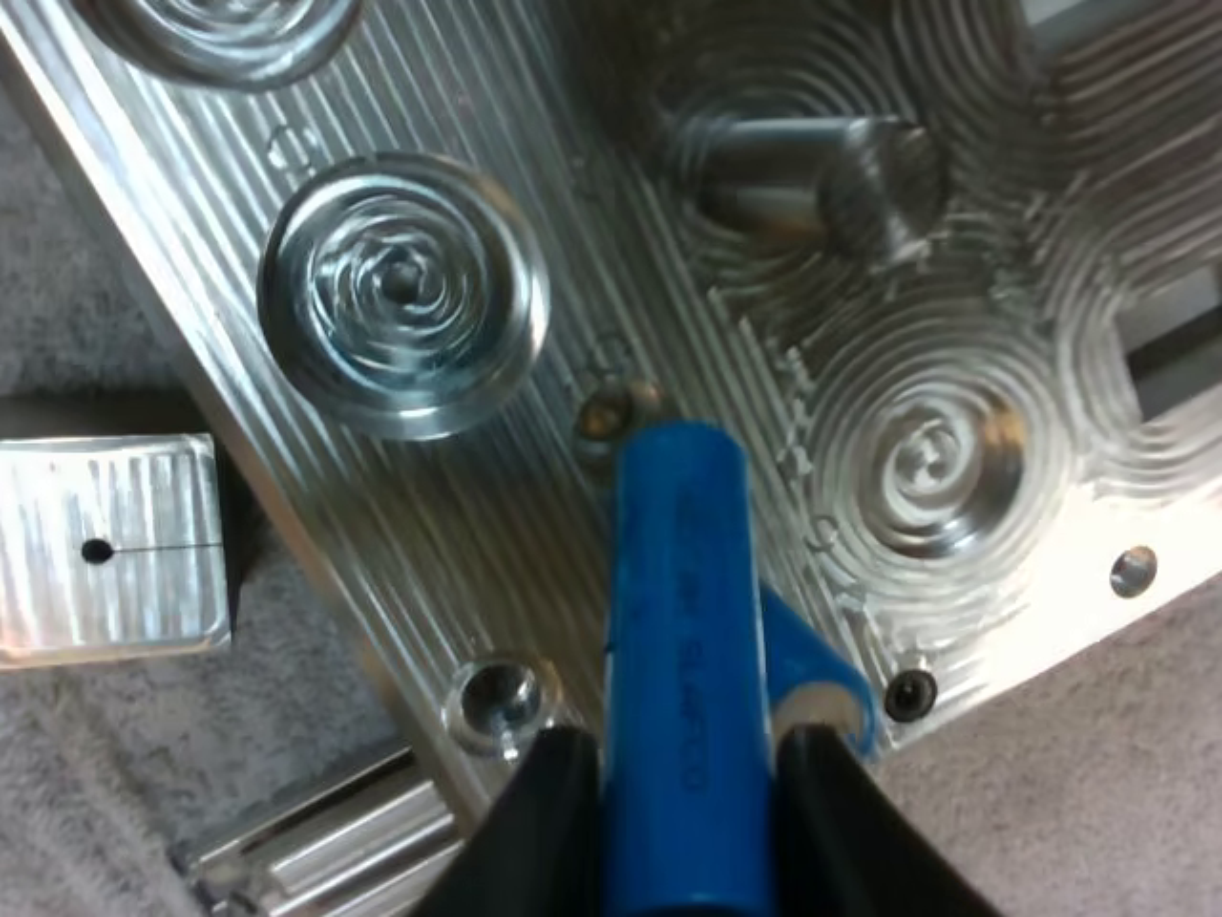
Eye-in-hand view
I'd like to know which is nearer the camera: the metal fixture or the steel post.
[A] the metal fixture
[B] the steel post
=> [B]
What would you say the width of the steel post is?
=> 1.6 centimetres
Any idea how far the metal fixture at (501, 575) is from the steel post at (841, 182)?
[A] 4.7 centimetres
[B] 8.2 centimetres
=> [B]
